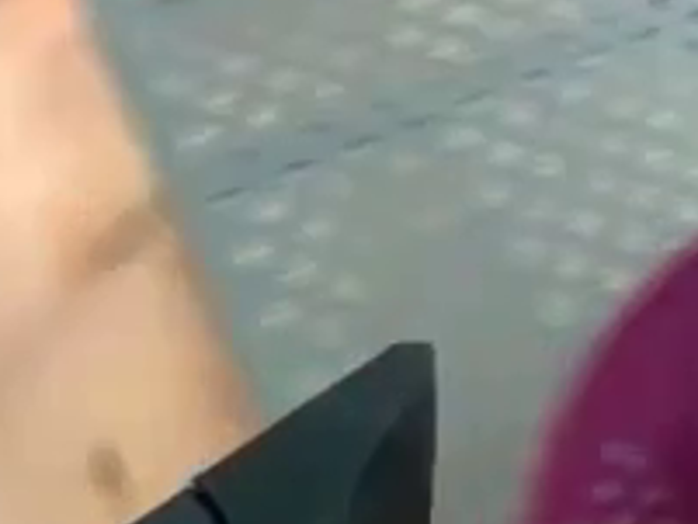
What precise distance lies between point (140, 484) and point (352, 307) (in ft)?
0.499

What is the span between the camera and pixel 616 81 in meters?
0.272

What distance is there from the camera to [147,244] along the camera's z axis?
0.410 metres

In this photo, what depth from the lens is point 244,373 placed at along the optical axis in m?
0.247

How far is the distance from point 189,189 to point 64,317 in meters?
0.151

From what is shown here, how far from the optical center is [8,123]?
43.2cm

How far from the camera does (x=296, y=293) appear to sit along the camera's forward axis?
25.3cm

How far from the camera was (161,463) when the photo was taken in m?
0.378

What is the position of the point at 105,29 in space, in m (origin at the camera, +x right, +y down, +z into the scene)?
(-0.057, -0.056, 0.284)

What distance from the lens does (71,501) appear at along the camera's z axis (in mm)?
375

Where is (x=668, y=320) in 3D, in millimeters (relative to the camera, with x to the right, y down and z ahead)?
(54, 10, 187)

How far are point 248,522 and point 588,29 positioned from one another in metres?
0.229

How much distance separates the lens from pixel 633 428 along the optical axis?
0.631ft

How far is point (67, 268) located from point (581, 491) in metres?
0.263

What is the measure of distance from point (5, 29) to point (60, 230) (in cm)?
8.9

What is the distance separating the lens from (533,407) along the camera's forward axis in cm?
24.0

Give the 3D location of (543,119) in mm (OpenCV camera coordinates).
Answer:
(47, -34, 269)
